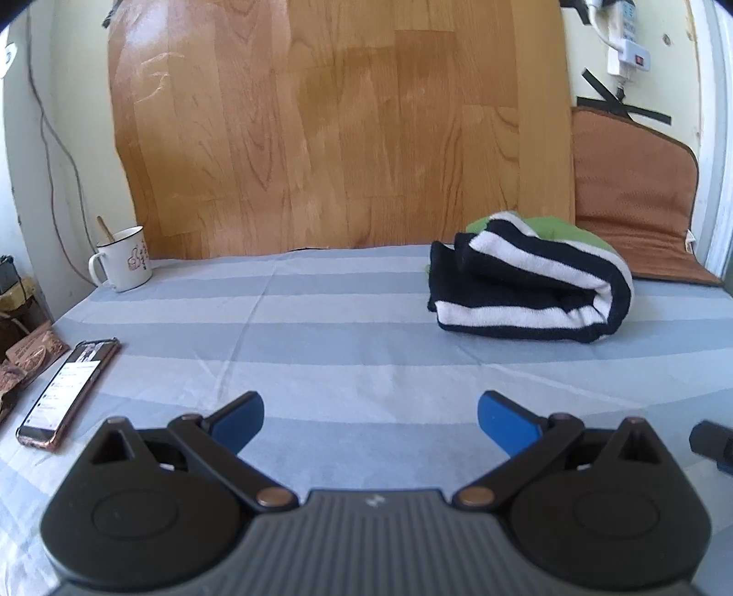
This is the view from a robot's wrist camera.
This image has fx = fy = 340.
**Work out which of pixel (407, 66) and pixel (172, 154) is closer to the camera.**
I'd say pixel (407, 66).

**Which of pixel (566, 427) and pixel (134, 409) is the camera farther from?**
Pixel (134, 409) is the more distant one.

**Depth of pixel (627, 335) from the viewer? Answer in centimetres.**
Estimated at 26.0 cm.

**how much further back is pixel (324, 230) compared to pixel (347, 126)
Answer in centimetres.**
Roughly 7.9 cm farther from the camera.

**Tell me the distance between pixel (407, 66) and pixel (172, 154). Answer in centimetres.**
It comes to 38.5 cm.

